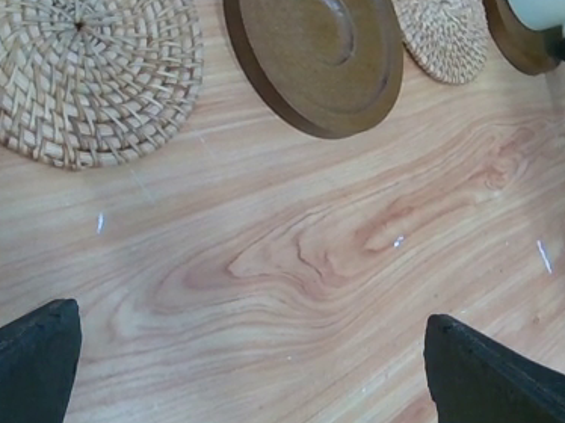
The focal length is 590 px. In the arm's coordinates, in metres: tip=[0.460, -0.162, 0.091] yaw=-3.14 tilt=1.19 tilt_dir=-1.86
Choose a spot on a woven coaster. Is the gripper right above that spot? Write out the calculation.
Woven coaster: pixel (53, 14)
Where the gripper would land: (123, 334)
Error right in the picture: about -0.040 m
Error up in the picture: about 0.107 m
Picture right, in the arm's axes = (cos(yaw), sin(yaw)) = (cos(-3.14), sin(-3.14)) = (-1.000, -0.002)
Picture up, in the arm's axes = (-sin(yaw), cos(yaw)) = (0.002, -1.000)
Move = error right * picture right + error up * picture up = -0.040 * (-1.000, -0.002) + 0.107 * (0.002, -1.000) = (0.040, -0.107) m
Goal = tip + move = (0.460, -0.162) + (0.040, -0.107) = (0.500, -0.269) m
Length of the move = sqrt(0.040^2 + (-0.107)^2) = 0.114 m
Lined up (within 0.02 m)? 0.114 >= 0.02, so no
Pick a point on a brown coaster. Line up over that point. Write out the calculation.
Brown coaster: pixel (311, 24)
Where the gripper would land: (123, 334)
Error right in the picture: about 0.079 m
Error up in the picture: about 0.151 m
Picture right, in the arm's axes = (cos(yaw), sin(yaw)) = (cos(-3.14), sin(-3.14)) = (-1.000, -0.002)
Picture up, in the arm's axes = (-sin(yaw), cos(yaw)) = (0.002, -1.000)
Move = error right * picture right + error up * picture up = 0.079 * (-1.000, -0.002) + 0.151 * (0.002, -1.000) = (-0.079, -0.151) m
Goal = tip + move = (0.460, -0.162) + (-0.079, -0.151) = (0.381, -0.313) m
Length of the move = sqrt((-0.079)^2 + (-0.151)^2) = 0.170 m
Lined up before the move (within 0.02 m)? 0.170 >= 0.02, so no
